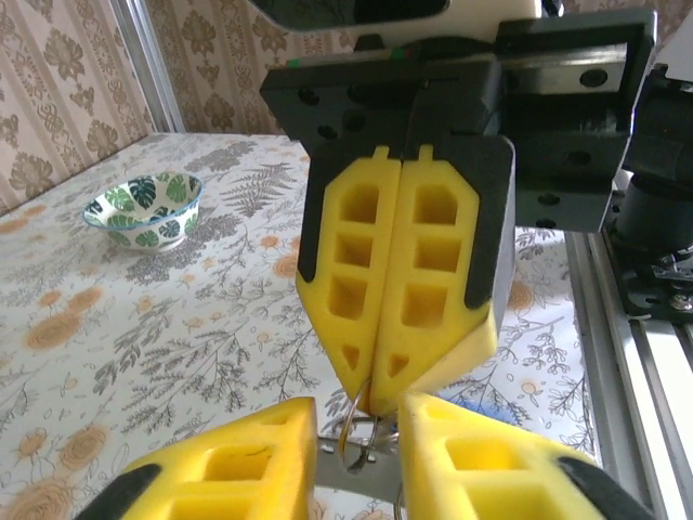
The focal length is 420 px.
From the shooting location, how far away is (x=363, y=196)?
11.0 cm

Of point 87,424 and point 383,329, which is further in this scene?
point 87,424

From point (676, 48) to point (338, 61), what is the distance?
304mm

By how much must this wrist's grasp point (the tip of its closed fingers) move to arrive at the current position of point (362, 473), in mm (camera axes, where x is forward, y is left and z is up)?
(11, -1, -19)

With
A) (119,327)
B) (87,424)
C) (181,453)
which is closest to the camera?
(181,453)

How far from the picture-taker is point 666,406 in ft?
0.871

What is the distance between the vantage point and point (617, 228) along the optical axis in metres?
0.383

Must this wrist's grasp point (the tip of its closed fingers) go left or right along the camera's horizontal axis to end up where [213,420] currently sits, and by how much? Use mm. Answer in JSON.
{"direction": "left", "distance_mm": 94}

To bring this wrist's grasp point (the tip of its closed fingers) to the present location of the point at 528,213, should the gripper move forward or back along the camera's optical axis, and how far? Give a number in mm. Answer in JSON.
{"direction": "forward", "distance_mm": 47}

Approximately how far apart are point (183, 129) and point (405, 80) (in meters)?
0.857

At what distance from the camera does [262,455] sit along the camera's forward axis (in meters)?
0.068

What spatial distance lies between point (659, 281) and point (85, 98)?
2.679 feet

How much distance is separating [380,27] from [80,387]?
33.4 cm

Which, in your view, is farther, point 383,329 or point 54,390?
point 54,390

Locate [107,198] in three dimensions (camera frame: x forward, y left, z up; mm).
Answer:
(467, 271, 69)

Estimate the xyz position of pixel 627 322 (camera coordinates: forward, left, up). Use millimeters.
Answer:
(324, -215, -48)

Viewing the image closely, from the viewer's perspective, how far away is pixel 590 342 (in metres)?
0.315

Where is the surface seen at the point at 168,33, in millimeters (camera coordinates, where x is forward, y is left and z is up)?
(744, 324, 405)

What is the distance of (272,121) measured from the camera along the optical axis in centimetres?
78.7

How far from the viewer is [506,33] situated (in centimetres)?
10.4

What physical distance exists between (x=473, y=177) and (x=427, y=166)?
0.45 inches

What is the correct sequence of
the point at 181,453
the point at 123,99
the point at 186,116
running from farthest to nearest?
the point at 186,116 > the point at 123,99 > the point at 181,453

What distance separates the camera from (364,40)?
4.79 inches

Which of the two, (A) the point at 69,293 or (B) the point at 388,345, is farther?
(A) the point at 69,293

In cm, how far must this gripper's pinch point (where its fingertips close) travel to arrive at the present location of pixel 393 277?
3.2

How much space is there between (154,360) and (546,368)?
296mm

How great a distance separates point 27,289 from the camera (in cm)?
42.5
